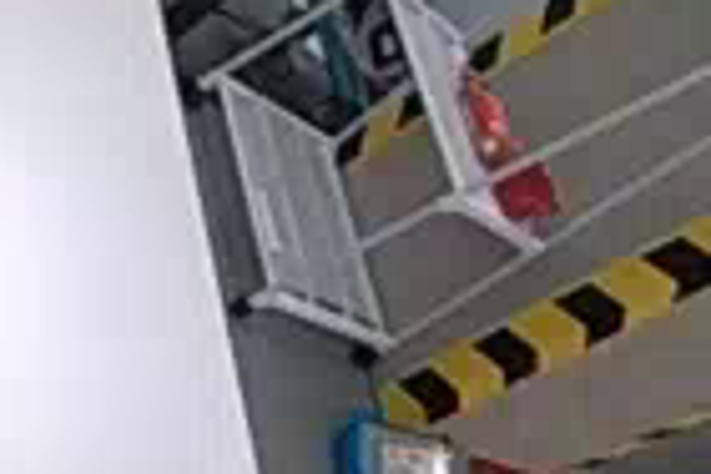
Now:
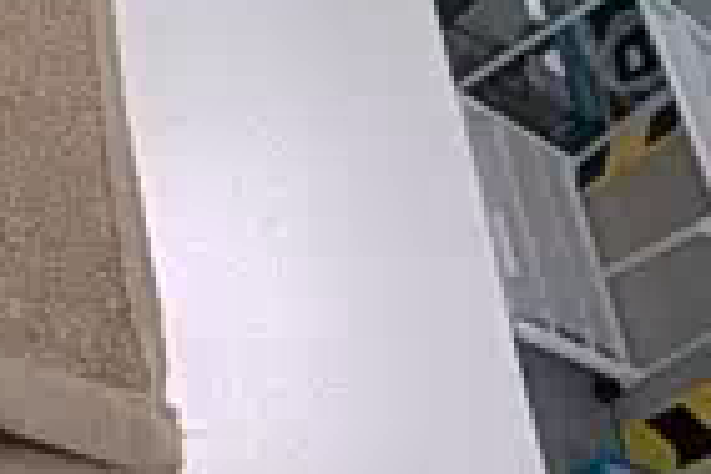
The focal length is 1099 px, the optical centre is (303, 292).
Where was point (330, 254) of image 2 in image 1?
[68, 241]
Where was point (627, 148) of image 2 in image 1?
[381, 130]
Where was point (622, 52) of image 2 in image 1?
[376, 40]
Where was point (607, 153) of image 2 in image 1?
[364, 134]
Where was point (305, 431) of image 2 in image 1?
[46, 378]
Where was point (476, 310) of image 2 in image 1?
[190, 283]
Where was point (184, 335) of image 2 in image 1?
out of view
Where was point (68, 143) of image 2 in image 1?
out of view
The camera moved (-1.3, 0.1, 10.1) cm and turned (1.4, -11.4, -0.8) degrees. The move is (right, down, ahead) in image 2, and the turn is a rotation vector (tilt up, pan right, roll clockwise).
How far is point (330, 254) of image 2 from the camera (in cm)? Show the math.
In image 1: (68, 241)
Lens distortion: small
Without the rotation = (68, 241) rotated by (-1.4, 11.4, 0.8) degrees = (291, 267)
Shift in x = 291 - 330 = -39 px
Pixels from centre = 291 - 303 = -12 px
Depth = (focal length * move right - pixels from centre * move ahead) / shift = (1099 * (-1.3) - (-12) * 10.1) / (-39) = (-1428.7 - (-121.2)) / (-39) = -1307.5 / (-39) = 33.5 cm
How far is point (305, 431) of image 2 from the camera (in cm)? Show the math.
In image 1: (46, 378)
Lens distortion: small
Without the rotation = (46, 378) rotated by (-1.4, 11.4, 0.8) degrees = (268, 401)
Shift in x = 268 - 305 = -37 px
Pixels from centre = 268 - 303 = -35 px
Depth = (focal length * move right - pixels from centre * move ahead) / shift = (1099 * (-1.3) - (-35) * 10.1) / (-37) = (-1428.7 - (-353.5)) / (-37) = -1075.2 / (-37) = 29.1 cm
